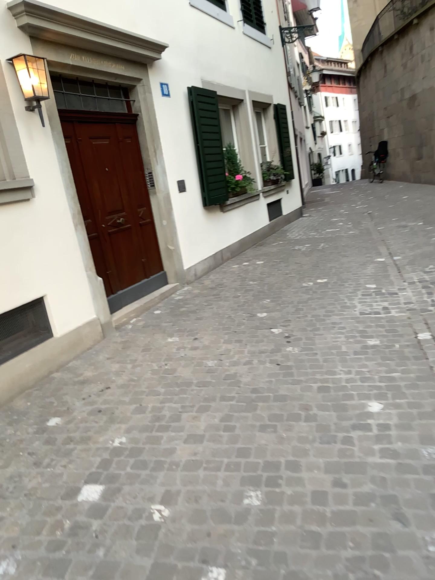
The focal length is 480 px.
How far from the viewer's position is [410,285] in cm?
482

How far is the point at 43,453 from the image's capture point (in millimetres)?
2730

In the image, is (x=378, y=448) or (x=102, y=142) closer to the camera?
(x=378, y=448)

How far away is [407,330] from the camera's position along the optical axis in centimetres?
373

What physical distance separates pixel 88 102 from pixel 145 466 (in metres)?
3.67

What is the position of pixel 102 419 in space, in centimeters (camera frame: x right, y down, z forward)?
(-72, 81, 300)

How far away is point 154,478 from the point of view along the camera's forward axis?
2369 millimetres

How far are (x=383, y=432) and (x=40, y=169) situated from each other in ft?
10.5

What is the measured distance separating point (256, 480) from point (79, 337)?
244 cm

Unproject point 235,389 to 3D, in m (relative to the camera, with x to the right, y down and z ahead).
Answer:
(0.11, 0.66, 3.16)

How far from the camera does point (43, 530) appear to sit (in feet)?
7.05

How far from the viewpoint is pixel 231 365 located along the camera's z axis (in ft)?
11.7

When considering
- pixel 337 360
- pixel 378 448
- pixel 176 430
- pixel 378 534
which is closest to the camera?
pixel 378 534

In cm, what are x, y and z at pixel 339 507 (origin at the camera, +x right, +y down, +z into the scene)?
(51, 92, 202)

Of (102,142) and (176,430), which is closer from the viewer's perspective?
(176,430)

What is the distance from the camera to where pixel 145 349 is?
411cm

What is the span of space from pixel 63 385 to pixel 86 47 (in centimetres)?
308

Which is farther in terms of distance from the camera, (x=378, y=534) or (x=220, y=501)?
(x=220, y=501)

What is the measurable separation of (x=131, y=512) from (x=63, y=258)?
2460 mm

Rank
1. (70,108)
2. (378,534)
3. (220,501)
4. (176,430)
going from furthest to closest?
(70,108), (176,430), (220,501), (378,534)

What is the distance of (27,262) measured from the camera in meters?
3.72

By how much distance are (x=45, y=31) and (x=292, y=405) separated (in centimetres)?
350

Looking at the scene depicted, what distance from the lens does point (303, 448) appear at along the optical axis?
2436 mm
